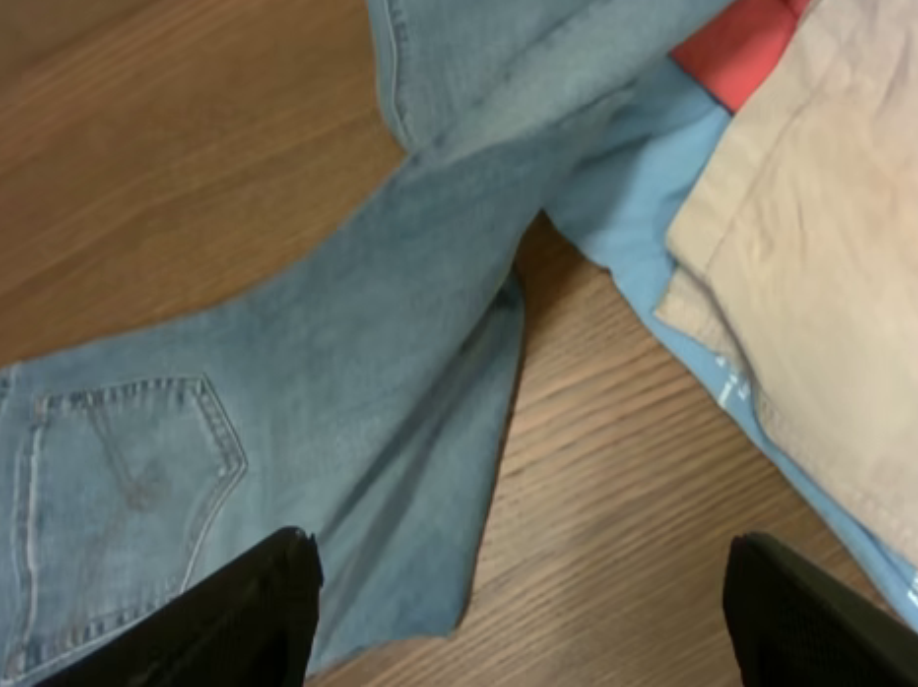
How far does the arm still need to advance before the fingertips are even with the stitched back pocket at [134, 459]? I need it in inches.
7.7
lateral delta fingertips to the stitched back pocket at [134, 459]
I need it in inches. Positive means left.
+7.8
from the fingertips, is the denim at [300, 408] under 20 inches away
Yes.
What's the distance between the gripper's fingertips and the light blue garment at [615, 205]? I need it in inches.
11.3
